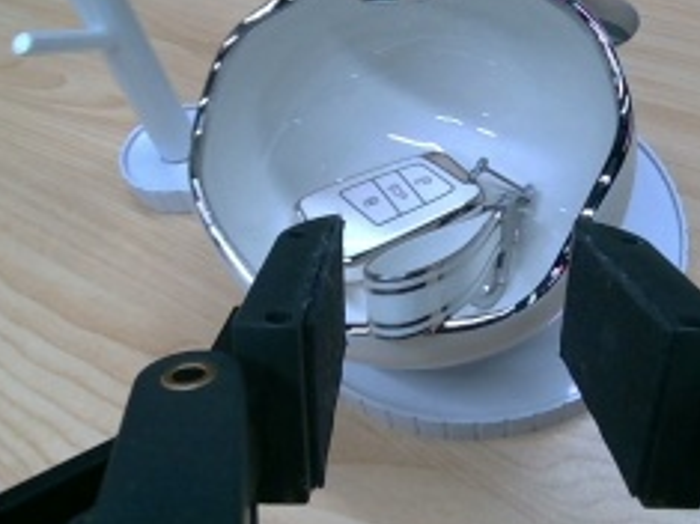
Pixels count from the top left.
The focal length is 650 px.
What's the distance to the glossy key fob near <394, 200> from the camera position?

Around 23.8 centimetres

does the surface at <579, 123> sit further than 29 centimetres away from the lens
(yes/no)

No

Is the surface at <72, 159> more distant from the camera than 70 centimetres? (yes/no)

No

